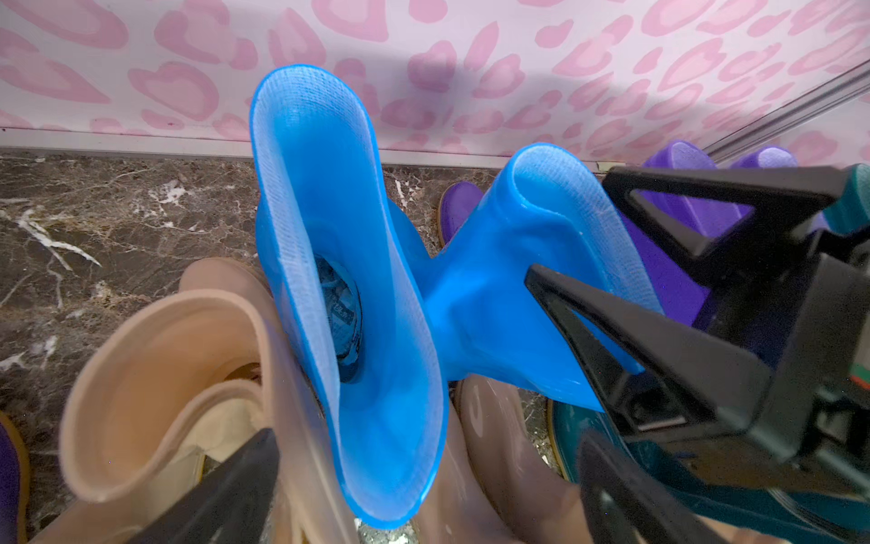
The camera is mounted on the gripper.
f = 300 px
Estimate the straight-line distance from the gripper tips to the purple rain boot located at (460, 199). 34.2 cm.
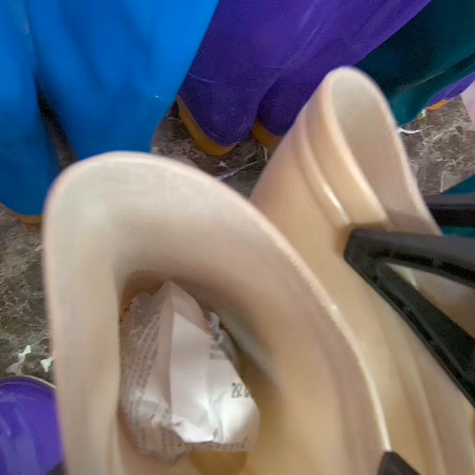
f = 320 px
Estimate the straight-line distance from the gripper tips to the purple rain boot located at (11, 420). 24.4 cm.
